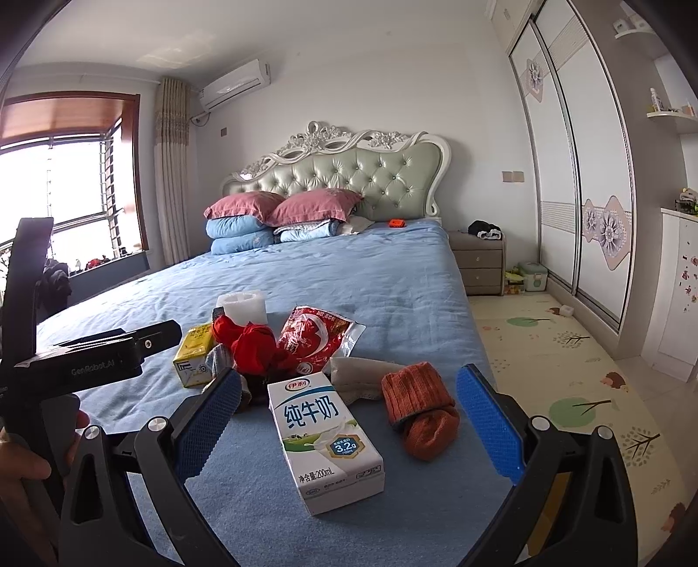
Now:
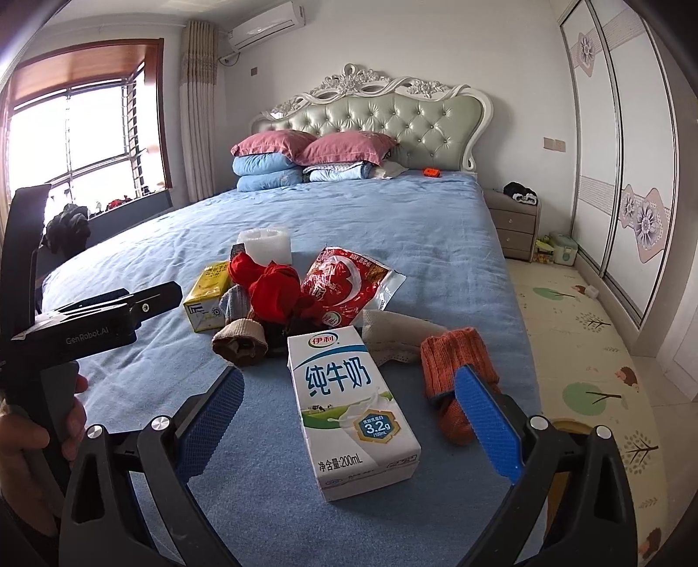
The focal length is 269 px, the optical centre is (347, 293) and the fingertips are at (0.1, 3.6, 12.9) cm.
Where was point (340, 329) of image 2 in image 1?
[311, 375]
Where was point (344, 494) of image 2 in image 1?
[325, 508]
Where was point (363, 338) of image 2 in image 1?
[331, 381]
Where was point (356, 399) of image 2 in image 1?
[327, 427]
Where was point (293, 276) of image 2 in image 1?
[269, 334]
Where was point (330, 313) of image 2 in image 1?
[302, 363]
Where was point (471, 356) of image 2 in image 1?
[425, 385]
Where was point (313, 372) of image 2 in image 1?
[290, 410]
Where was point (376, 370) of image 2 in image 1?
[342, 405]
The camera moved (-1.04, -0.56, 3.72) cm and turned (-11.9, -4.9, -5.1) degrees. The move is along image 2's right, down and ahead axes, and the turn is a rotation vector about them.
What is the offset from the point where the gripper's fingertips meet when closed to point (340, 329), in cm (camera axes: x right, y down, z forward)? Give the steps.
Match in image 1: (311, 375)
Lens distortion: too large to triangulate
Estimated depth ≈ 19.2 cm
Right of the camera = (x − centre x) × depth ÷ focal length = (340 − 347) × 19.2 ÷ 269 = -0.5 cm
Down from the camera = (y − centre y) × depth ÷ focal length = (329 − 293) × 19.2 ÷ 269 = 2.6 cm
Offset = (right, down, depth) − fingertips = (-0.5, 2.6, 19.2) − (0.1, 3.6, 12.9) = (-0.6, -1.0, 6.3) cm
Is that point where the fingertips would close? no
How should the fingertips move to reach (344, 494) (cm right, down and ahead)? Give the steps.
Match in image 1: (325, 508)
Lens distortion: too large to triangulate
Estimated depth ≈ 11.1 cm
Right of the camera ≈ -0.2 cm
Down from the camera ≈ 10.5 cm
Offset = (right, down, depth) − fingertips = (-0.2, 10.5, 11.1) − (0.1, 3.6, 12.9) = (-0.3, 6.9, -1.8) cm
Is that point where the fingertips would close? no
